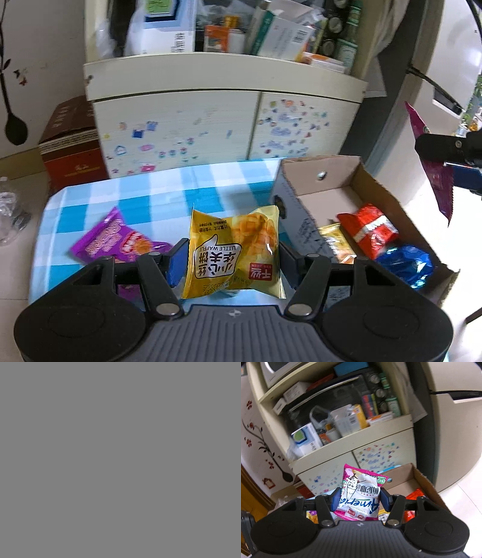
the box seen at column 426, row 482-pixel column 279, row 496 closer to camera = The box seen at column 426, row 482
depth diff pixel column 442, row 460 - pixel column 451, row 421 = 98 mm
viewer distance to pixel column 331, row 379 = 337 mm
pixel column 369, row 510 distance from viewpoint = 117 mm
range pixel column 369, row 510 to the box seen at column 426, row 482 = 251 mm
